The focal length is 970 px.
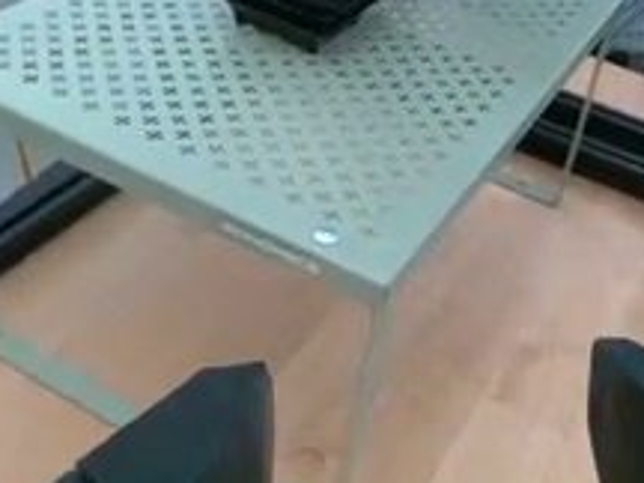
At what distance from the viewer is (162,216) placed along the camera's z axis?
577 millimetres

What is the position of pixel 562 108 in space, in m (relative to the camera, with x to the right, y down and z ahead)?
(0.175, -0.097, 0.697)

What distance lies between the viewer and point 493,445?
0.474 m

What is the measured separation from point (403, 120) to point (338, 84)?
0.037 metres

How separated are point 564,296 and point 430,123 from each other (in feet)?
0.659

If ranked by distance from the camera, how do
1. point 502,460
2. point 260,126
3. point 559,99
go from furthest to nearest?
1. point 559,99
2. point 502,460
3. point 260,126

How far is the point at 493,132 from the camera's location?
41.0cm

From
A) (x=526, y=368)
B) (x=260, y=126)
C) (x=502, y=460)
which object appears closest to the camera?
(x=260, y=126)

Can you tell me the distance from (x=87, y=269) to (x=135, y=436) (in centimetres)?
46.5

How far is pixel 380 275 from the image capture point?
33.0cm

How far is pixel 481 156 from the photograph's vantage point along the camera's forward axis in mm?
395

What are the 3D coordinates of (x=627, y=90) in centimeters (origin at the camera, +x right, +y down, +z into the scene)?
(24.1, -11.9, 75.4)

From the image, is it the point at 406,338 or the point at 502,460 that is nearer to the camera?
the point at 502,460

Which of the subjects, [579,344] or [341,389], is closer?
[341,389]

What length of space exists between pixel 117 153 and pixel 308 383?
178 millimetres

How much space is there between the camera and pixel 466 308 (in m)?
0.548

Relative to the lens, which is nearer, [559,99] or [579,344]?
[579,344]

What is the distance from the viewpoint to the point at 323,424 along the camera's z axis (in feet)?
1.549

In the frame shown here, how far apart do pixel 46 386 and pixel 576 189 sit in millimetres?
371

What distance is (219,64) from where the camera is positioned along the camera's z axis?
431mm

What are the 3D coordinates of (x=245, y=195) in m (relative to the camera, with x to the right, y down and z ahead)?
(-0.028, -0.017, 0.355)

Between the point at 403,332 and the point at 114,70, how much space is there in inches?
8.43

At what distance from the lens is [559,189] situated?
25.51 inches
